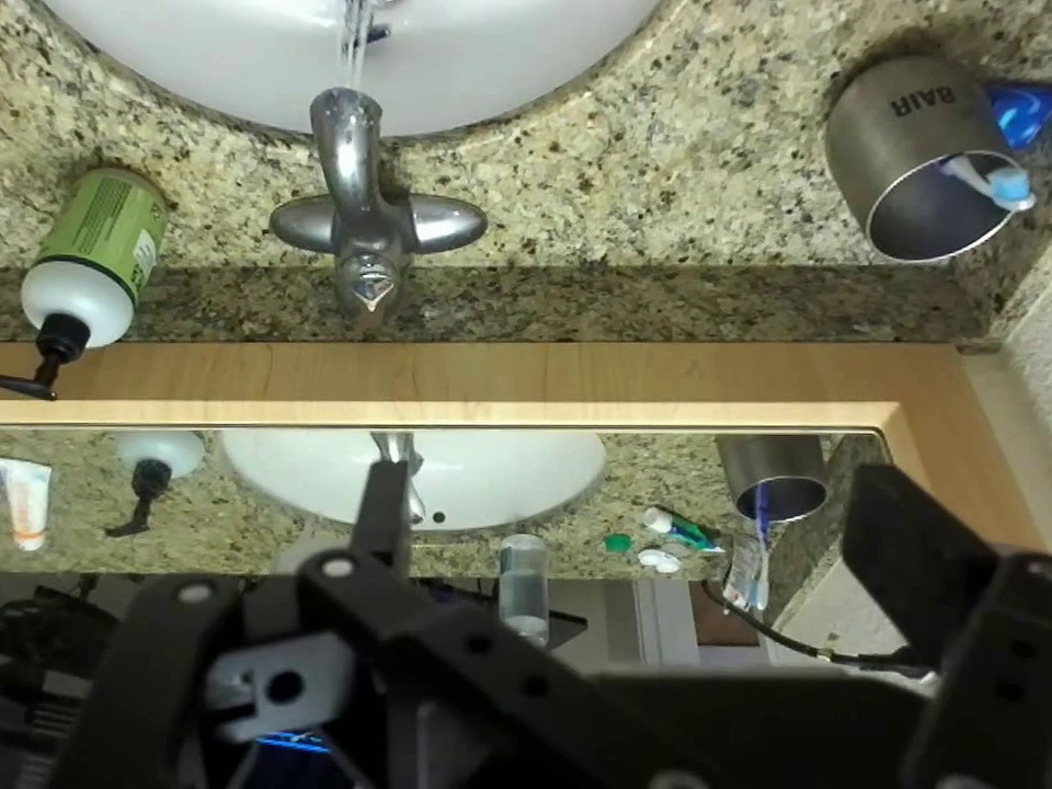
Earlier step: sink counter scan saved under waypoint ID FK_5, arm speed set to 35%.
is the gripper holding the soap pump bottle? No, it's on the counter.
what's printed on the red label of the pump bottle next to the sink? The pump bottle's label is green, not red.
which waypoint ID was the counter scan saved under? The counter scan was saved under waypoint ID FK_5.
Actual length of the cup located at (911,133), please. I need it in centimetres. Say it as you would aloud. twelve centimetres
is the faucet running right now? Yes, water is flowing.
